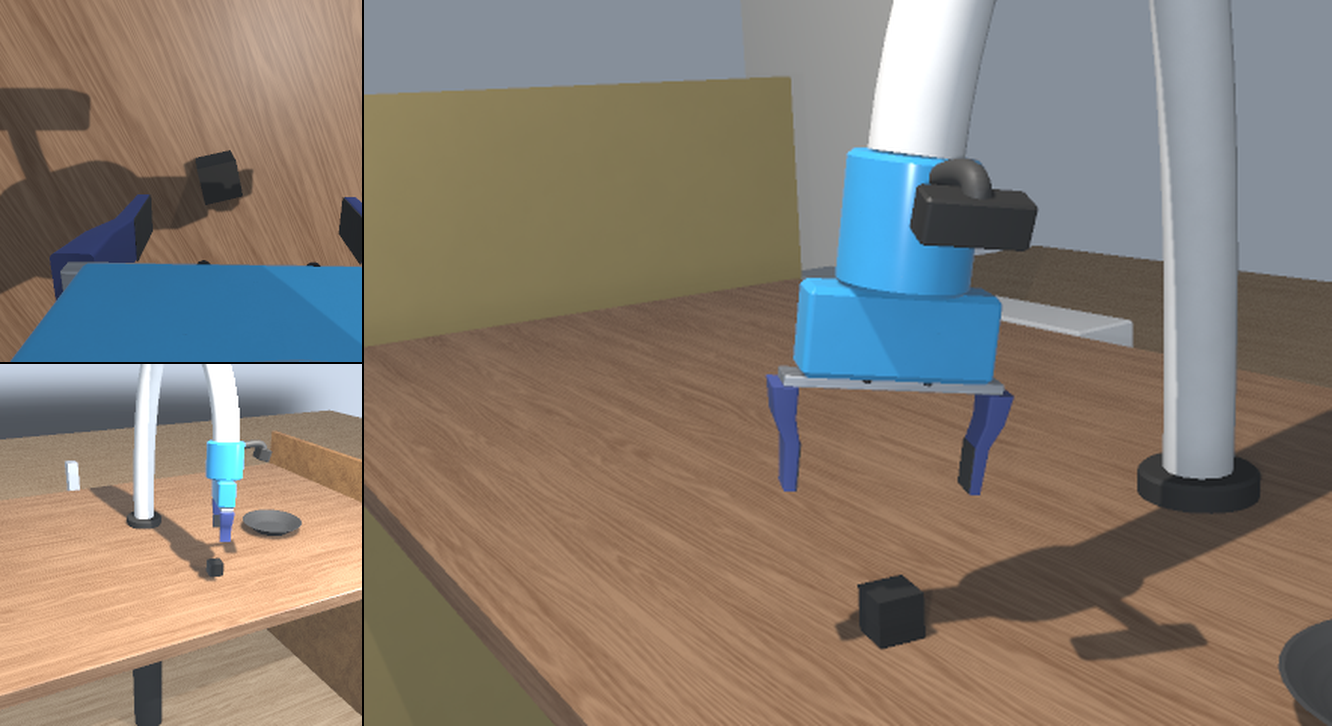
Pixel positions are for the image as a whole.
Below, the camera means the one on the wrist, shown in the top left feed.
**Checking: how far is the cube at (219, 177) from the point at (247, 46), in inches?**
Straight-line distance, the cube at (219, 177) to the point at (247, 46): 4 in.

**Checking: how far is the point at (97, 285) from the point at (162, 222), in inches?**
Straight-line distance, the point at (97, 285) to the point at (162, 222): 7 in.

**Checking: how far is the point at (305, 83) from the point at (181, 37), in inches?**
Straight-line distance, the point at (305, 83) to the point at (181, 37): 4 in.

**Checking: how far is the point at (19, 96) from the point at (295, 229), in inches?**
Straight-line distance, the point at (19, 96) to the point at (295, 229): 10 in.

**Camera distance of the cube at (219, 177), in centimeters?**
The cube at (219, 177) is at a depth of 22 cm.

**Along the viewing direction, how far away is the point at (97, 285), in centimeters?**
From where the picture was taken, the point at (97, 285) is about 9 cm away.

